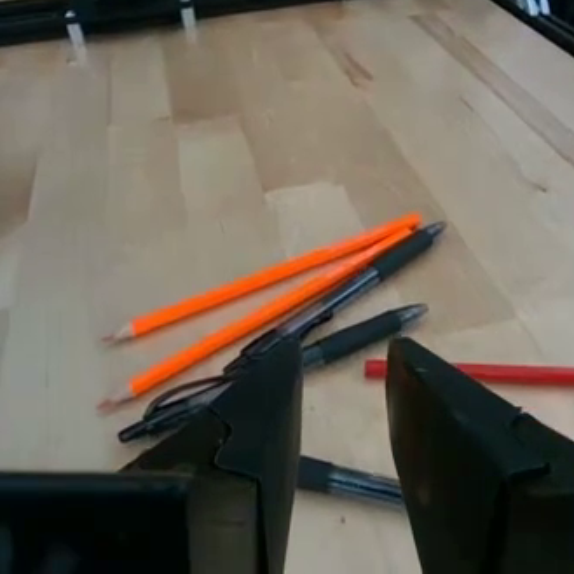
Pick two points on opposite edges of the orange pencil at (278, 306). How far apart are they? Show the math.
Actual size ≈ 17.1 cm
Edges: (98, 407), (411, 233)
Apparent size = sqrt((411 - 98)^2 + (407 - 233)^2) = 358 px
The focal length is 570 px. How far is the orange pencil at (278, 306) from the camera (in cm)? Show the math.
Depth = focal length * actual size / apparent size = 570 * 17.1 / 358 = 27.2 cm
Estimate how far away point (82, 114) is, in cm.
42.2
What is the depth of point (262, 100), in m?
0.42
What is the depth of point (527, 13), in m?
0.52
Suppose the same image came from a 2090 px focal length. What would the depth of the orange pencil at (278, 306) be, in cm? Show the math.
Depth = focal length * actual size / apparent size = 2090 * 17.1 / 358 = 99.8 cm
